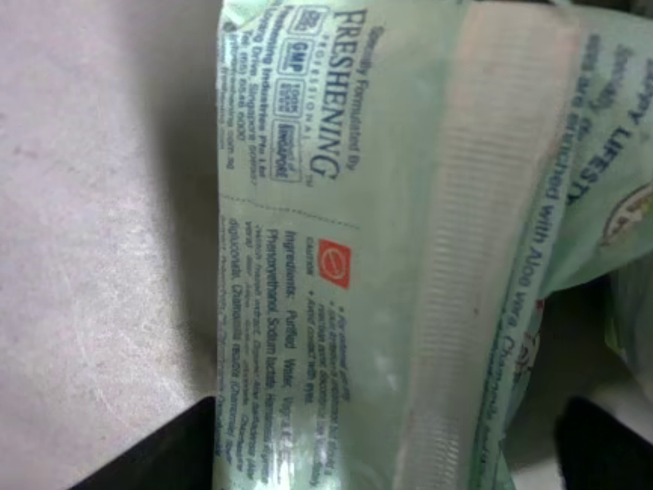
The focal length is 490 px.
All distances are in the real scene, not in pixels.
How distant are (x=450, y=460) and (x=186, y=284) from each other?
58 millimetres

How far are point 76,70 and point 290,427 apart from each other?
0.066 metres

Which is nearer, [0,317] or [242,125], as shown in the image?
[242,125]

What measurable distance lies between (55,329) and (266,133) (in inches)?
2.61

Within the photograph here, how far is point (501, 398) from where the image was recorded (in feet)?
0.195

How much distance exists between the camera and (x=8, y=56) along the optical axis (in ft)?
0.276

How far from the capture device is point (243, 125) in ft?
0.213

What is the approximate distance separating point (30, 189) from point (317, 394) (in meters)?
0.062

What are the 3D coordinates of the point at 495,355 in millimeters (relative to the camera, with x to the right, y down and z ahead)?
(21, 14, 58)

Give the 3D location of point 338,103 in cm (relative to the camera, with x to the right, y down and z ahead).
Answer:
(0.2, -1.7, 5.8)

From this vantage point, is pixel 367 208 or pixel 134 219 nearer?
pixel 367 208

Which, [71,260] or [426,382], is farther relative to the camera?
[71,260]

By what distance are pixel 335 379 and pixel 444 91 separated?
4.0cm

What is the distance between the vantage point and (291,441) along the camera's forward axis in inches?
2.85

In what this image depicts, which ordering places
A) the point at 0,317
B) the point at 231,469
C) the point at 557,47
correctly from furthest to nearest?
1. the point at 0,317
2. the point at 231,469
3. the point at 557,47

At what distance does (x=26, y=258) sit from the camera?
0.096 m

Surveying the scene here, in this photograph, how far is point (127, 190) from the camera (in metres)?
0.091

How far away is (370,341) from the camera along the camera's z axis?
0.063 meters

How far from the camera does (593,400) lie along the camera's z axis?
0.318 ft

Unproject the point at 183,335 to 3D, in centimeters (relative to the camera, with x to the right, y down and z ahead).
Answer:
(-2.8, 1.8, 10.0)

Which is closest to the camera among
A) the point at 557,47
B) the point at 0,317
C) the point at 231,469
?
the point at 557,47

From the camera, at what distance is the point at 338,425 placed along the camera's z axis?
2.71 inches

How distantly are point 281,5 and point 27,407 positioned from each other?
96 mm
